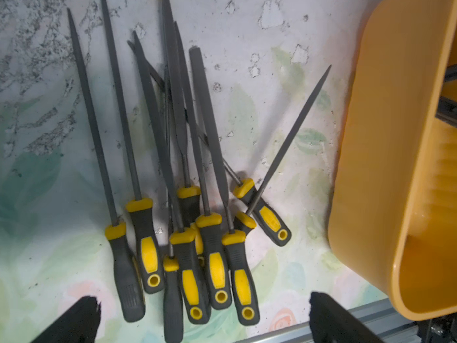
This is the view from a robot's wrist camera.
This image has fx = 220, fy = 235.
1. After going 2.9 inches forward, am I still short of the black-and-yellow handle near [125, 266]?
no
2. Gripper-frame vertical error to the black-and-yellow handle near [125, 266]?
down 1.0 inches
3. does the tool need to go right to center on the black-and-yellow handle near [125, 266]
no
